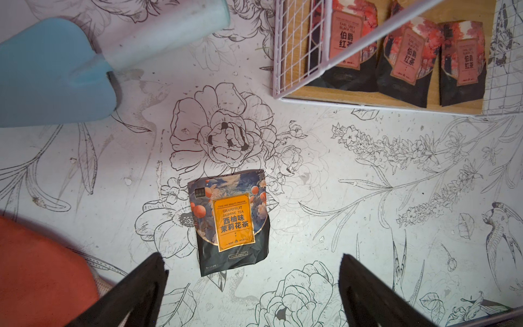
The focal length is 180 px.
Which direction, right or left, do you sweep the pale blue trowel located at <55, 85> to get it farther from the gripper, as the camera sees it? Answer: Left
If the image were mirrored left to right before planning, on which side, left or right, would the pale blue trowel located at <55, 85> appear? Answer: Right
